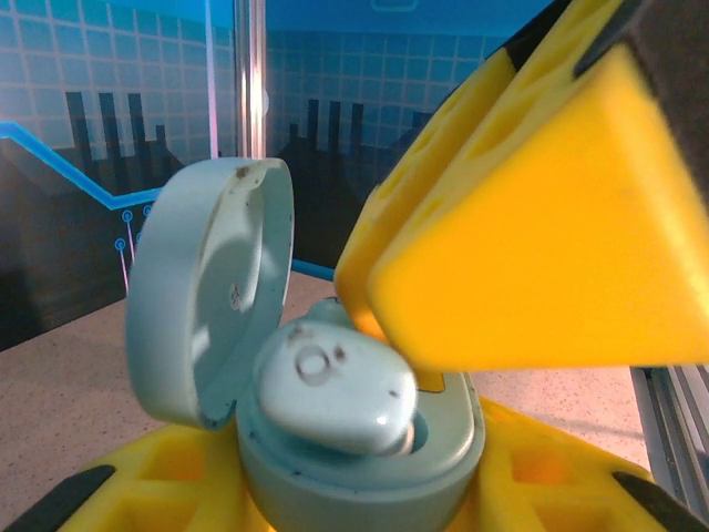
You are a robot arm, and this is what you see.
Next: the spot at x=429, y=379 or the spot at x=102, y=346, which is closer to the camera?
the spot at x=429, y=379
The spot at x=258, y=143 from the spot at x=195, y=446, distance, in centimetres? No need to be exact. Spell it out.
eighty centimetres
Tell me the distance from the viewpoint to the spot at x=195, y=446. In centimetres, please. No need to be exact. Spell it out.
seven centimetres
